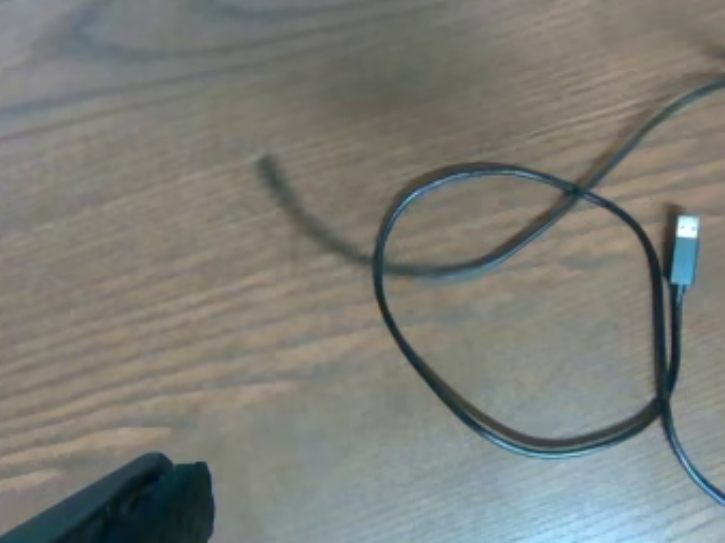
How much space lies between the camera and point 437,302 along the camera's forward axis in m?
0.404

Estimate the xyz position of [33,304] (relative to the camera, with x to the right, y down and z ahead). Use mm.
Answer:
(-185, 18, 438)

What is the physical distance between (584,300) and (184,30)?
30.1 cm

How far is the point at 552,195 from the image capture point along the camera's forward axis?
1.332ft

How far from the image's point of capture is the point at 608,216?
0.399 m

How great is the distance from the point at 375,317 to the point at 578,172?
5.90 inches

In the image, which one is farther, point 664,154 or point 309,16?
point 309,16

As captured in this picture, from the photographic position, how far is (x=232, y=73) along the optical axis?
449mm

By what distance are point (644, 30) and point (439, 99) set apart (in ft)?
0.460

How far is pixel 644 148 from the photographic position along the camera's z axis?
0.403 metres

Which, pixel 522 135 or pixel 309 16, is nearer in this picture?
pixel 522 135

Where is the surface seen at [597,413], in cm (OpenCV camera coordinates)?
(13.3, 8.1, 38.0)

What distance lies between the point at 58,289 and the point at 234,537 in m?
0.175

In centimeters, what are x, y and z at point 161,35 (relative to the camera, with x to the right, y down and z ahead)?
(-12.3, -14.9, 46.0)

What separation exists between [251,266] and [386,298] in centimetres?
8.1

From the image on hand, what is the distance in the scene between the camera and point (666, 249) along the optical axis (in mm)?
390

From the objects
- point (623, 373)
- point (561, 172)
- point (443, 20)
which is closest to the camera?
point (623, 373)

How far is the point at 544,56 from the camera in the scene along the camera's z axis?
1.388ft

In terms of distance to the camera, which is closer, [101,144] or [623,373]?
[623,373]

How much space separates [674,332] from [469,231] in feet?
0.439

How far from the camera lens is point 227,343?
0.417 m

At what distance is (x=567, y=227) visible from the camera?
1.316ft

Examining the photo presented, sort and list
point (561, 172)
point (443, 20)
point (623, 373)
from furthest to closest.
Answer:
point (443, 20), point (561, 172), point (623, 373)
